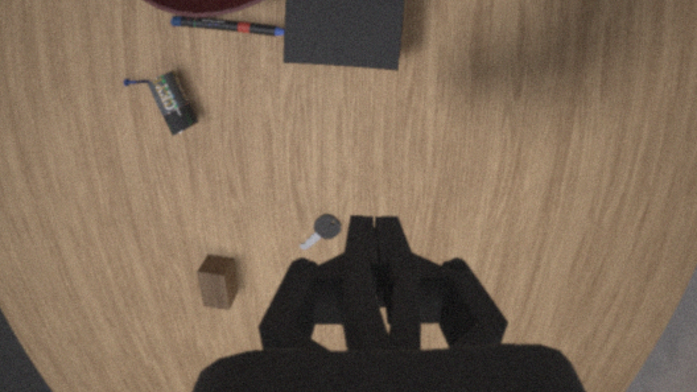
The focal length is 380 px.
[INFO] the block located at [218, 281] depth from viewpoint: 35.0 centimetres
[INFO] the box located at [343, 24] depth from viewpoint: 21.4 centimetres
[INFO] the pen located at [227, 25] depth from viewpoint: 27.0 centimetres
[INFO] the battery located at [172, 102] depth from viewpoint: 28.3 centimetres
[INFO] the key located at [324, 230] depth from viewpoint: 34.9 centimetres
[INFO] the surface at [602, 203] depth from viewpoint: 32.4 centimetres
